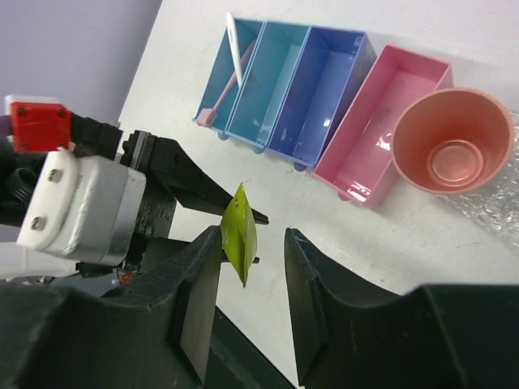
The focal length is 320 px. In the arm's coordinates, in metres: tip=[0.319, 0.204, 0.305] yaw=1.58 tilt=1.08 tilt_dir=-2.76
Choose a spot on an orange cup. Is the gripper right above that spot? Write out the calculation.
Orange cup: at (452, 138)
Going straight down, the gripper lands at: (389, 228)
Error right in the image ≈ 0.074 m
Error up in the image ≈ 0.102 m
Image right, in the arm's axes = (cos(yaw), sin(yaw)) = (cos(1.58), sin(1.58)) = (-0.009, 1.000)
Image up, in the arm's axes = (-sin(yaw), cos(yaw)) = (-1.000, -0.009)
Move = error right * image right + error up * image up = 0.074 * (-0.009, 1.000) + 0.102 * (-1.000, -0.009) = (-0.103, 0.073) m
New position = tip + move = (0.319, 0.204) + (-0.103, 0.073) = (0.216, 0.277) m
Distance to move = sqrt((-0.103)^2 + 0.073^2) = 0.126 m
Lined up (within 0.02 m)? 0.126 >= 0.02, so no
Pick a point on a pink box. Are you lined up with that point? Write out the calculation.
Pink box: at (355, 166)
Going straight down, the gripper lands at: (389, 228)
Error right in the image ≈ -0.040 m
Error up in the image ≈ 0.082 m
Image right, in the arm's axes = (cos(yaw), sin(yaw)) = (cos(1.58), sin(1.58)) = (-0.009, 1.000)
Image up, in the arm's axes = (-sin(yaw), cos(yaw)) = (-1.000, -0.009)
Move = error right * image right + error up * image up = -0.040 * (-0.009, 1.000) + 0.082 * (-1.000, -0.009) = (-0.082, -0.041) m
New position = tip + move = (0.319, 0.204) + (-0.082, -0.041) = (0.237, 0.163) m
Distance to move = sqrt((-0.082)^2 + (-0.041)^2) = 0.092 m
Lined up (within 0.02 m)? 0.092 >= 0.02, so no
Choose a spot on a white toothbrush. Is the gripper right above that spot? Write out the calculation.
White toothbrush: at (231, 23)
Going straight down, the gripper lands at: (389, 228)
Error right in the image ≈ -0.195 m
Error up in the image ≈ 0.301 m
Image right, in the arm's axes = (cos(yaw), sin(yaw)) = (cos(1.58), sin(1.58)) = (-0.009, 1.000)
Image up, in the arm's axes = (-sin(yaw), cos(yaw)) = (-1.000, -0.009)
Move = error right * image right + error up * image up = -0.195 * (-0.009, 1.000) + 0.301 * (-1.000, -0.009) = (-0.299, -0.198) m
New position = tip + move = (0.319, 0.204) + (-0.299, -0.198) = (0.020, 0.006) m
Distance to move = sqrt((-0.299)^2 + (-0.198)^2) = 0.359 m
Lined up (within 0.02 m)? 0.359 >= 0.02, so no
